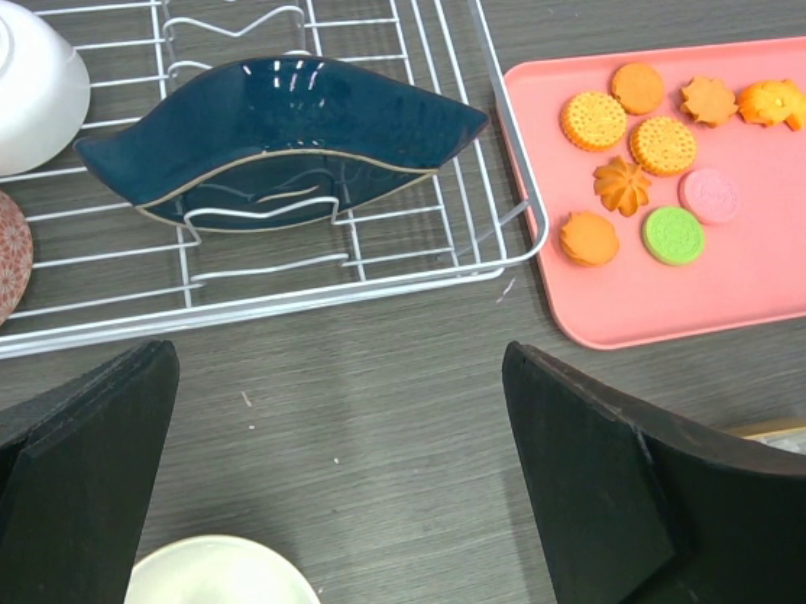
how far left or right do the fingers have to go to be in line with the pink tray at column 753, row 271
About 29cm right.
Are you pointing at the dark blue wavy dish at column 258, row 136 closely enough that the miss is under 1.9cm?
no
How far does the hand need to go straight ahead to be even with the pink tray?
Around 18cm forward.
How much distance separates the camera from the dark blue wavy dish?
Close to 25cm.
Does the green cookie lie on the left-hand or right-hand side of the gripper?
For the green cookie, it's right.
